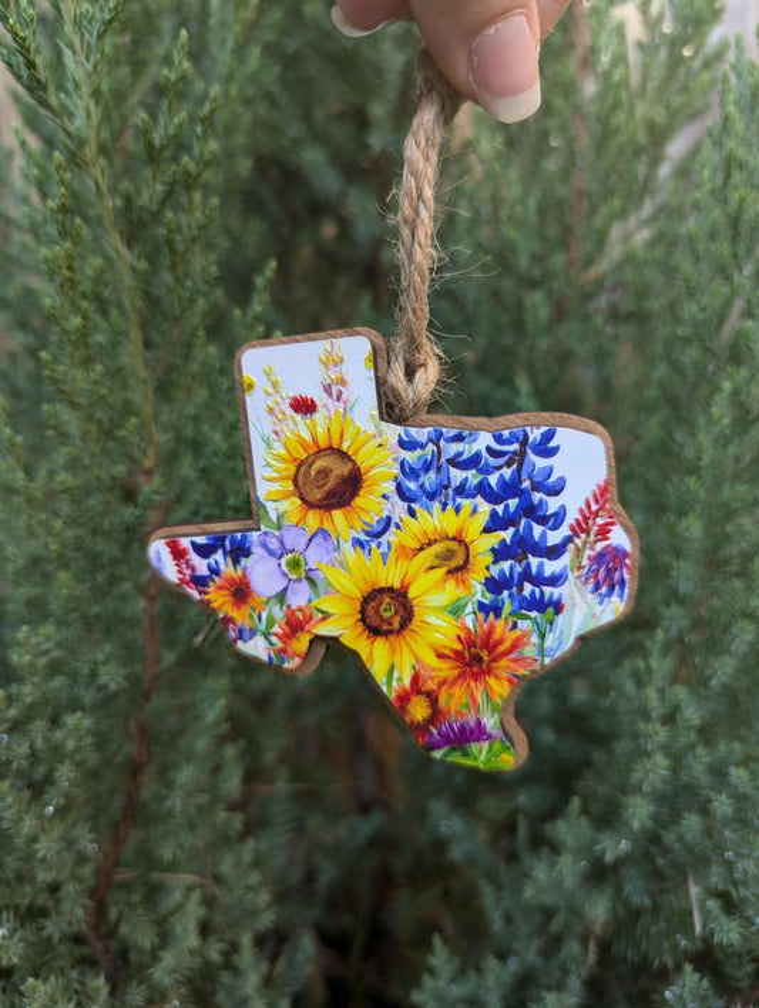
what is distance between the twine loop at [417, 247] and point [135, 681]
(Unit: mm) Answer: 115 mm
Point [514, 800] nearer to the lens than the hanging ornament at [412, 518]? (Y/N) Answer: N
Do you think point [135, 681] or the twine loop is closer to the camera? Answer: the twine loop
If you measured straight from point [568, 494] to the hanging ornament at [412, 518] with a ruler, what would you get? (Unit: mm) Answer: 29 mm
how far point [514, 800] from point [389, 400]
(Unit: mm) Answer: 113 mm
